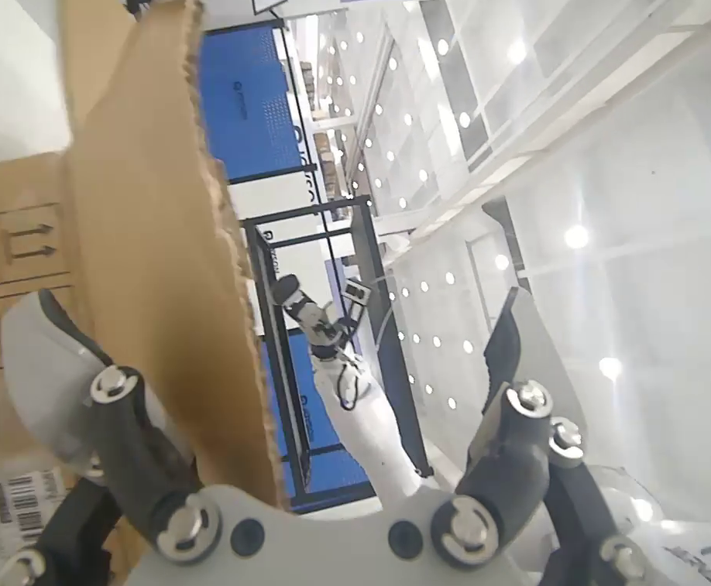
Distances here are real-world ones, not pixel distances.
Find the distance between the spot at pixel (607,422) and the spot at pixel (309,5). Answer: 5.69 metres.
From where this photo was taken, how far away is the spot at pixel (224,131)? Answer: 3.21 metres.
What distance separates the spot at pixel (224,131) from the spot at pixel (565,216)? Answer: 4.37 metres.
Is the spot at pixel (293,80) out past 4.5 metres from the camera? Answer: No.
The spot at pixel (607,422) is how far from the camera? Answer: 4.75 metres.
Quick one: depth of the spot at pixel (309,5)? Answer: 3.05 metres.
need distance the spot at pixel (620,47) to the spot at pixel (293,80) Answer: 3.37 metres.
